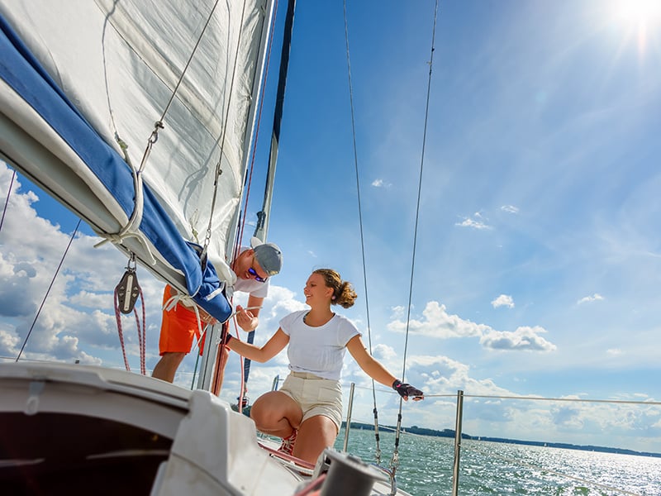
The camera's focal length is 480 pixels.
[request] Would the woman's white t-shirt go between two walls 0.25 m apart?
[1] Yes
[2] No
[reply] 2
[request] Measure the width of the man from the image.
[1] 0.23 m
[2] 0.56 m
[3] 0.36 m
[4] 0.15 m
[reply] 2
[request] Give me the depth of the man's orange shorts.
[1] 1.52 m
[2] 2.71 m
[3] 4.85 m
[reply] 2
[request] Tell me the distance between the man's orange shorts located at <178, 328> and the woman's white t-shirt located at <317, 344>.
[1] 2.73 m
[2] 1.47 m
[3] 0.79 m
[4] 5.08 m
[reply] 3
